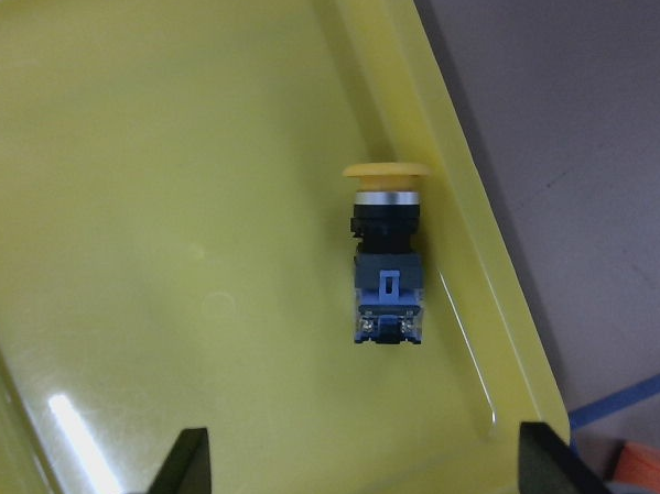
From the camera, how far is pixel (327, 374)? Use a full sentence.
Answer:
Pixel (327, 374) sits 25.7cm from the camera.
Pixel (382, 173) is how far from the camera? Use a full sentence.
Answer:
Pixel (382, 173) lies at roughly 22.3cm from the camera.
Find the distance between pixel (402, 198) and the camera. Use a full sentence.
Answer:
In this image, the depth of pixel (402, 198) is roughly 22.2cm.
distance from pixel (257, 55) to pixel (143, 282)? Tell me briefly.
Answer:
Straight-line distance, pixel (257, 55) to pixel (143, 282): 12.4cm.
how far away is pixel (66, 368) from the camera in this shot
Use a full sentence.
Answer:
Looking through the camera, pixel (66, 368) is about 24.5cm away.
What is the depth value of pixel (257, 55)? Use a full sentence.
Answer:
The estimated depth of pixel (257, 55) from the camera is 25.1cm.
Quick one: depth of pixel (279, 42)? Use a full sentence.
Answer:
In this image, the depth of pixel (279, 42) is roughly 25.1cm.
